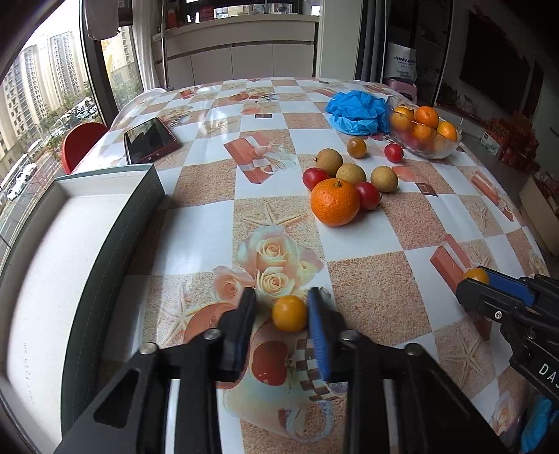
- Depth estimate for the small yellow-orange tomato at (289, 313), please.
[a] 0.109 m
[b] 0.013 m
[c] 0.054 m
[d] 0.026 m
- [a]
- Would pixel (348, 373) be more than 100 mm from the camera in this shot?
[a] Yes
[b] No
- [b]
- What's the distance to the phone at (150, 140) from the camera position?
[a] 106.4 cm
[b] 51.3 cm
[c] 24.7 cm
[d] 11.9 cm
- [c]
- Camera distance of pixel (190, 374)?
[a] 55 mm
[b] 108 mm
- [a]
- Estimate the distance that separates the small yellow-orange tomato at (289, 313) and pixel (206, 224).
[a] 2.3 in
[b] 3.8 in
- [b]
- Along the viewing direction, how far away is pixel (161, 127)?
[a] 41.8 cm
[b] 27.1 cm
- [b]
